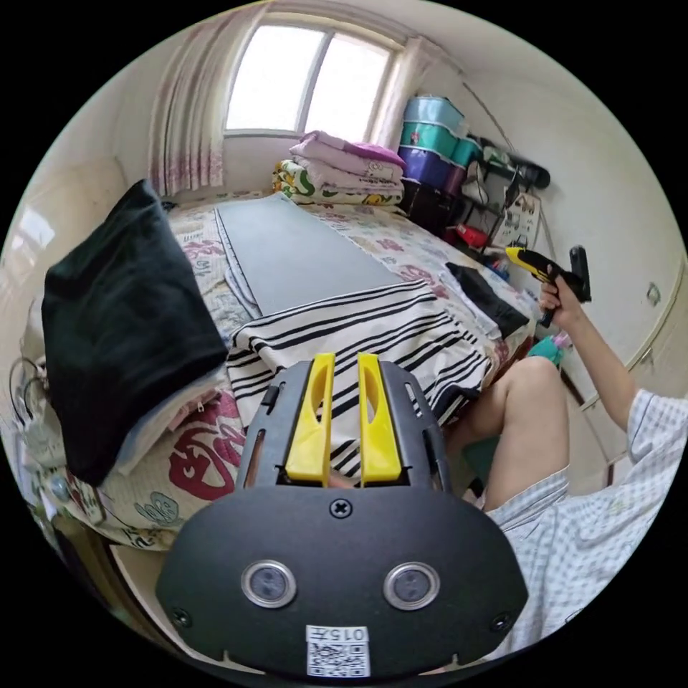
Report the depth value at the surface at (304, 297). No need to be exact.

53 cm.

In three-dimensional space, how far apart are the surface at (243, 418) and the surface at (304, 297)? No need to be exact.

35 cm.

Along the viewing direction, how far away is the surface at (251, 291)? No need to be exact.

51 cm.

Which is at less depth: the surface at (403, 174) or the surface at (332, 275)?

The surface at (332, 275).

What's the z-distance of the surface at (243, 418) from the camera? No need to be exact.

30 cm.

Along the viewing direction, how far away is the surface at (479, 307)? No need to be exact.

72 cm.

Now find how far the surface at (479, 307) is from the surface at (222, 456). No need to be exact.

95 cm.

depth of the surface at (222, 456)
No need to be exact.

26 cm.

